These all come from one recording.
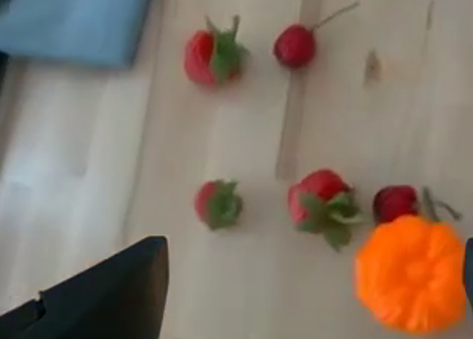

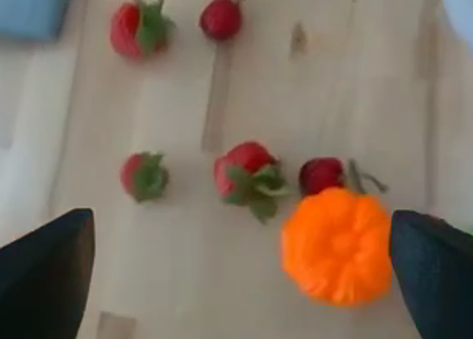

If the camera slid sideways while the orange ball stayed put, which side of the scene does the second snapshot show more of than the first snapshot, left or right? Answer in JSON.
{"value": "right"}
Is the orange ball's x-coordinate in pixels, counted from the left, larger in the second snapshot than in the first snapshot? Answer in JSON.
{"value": "no"}
